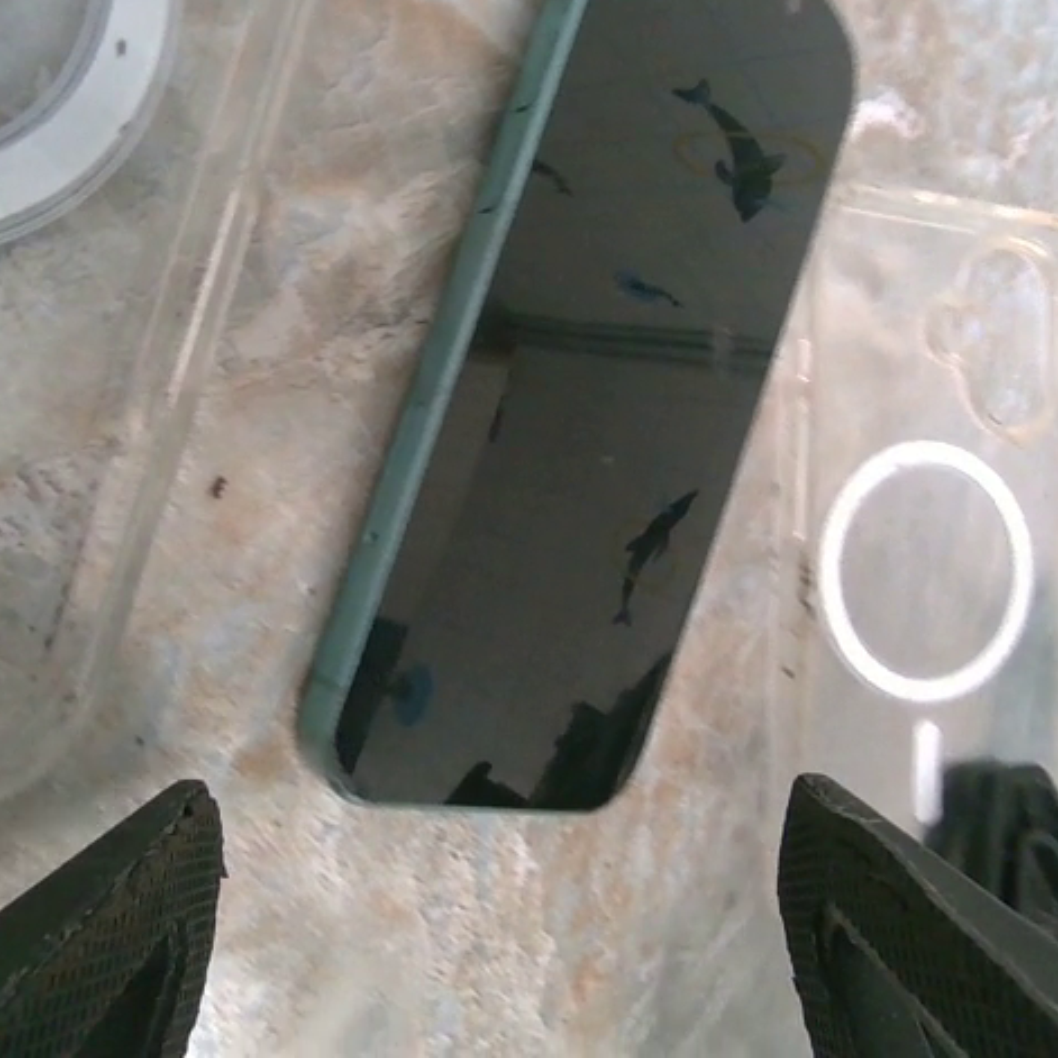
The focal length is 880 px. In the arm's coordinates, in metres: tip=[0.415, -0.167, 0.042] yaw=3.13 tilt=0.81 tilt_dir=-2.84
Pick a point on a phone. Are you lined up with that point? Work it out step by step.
Phone: at (616, 385)
Spot straight below the gripper: (360, 745)
Gap right in the picture ≈ 0.049 m
Gap up in the picture ≈ 0.043 m
Picture right, in the arm's axes = (cos(yaw), sin(yaw)) = (cos(3.13), sin(3.13)) = (-1.000, 0.012)
Picture up, in the arm's axes = (-sin(yaw), cos(yaw)) = (-0.012, -1.000)
Move = gap right * picture right + gap up * picture up = 0.049 * (-1.000, 0.012) + 0.043 * (-0.012, -1.000) = (-0.050, -0.042) m
Target = tip + move = (0.415, -0.167) + (-0.050, -0.042) = (0.365, -0.209) m
Distance to move = sqrt((-0.050)^2 + (-0.042)^2) = 0.065 m
Lined up (within 0.02 m)? 0.065 >= 0.02, so no
